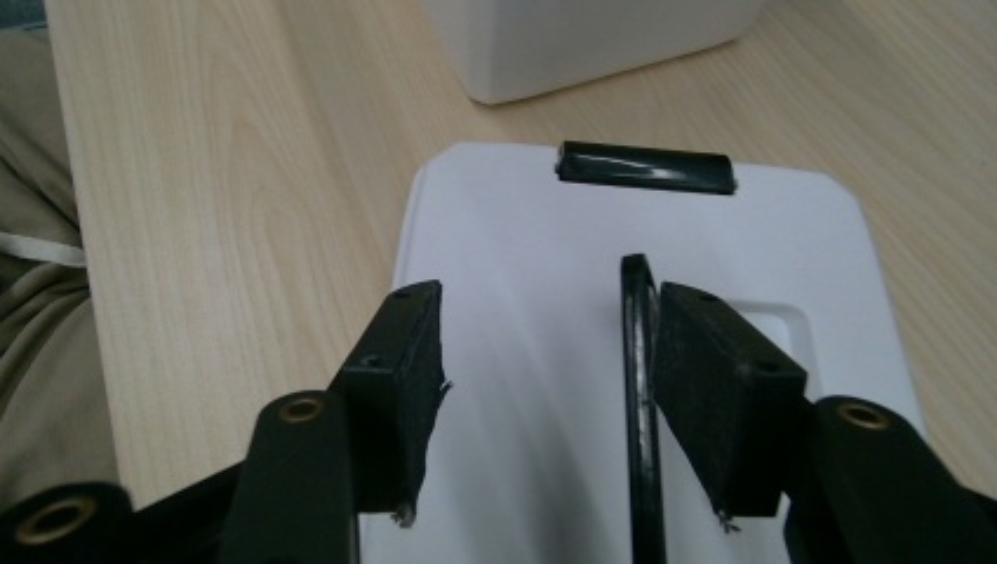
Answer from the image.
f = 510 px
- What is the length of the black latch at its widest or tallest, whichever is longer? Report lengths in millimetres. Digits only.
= 69
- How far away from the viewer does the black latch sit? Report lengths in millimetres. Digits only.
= 199
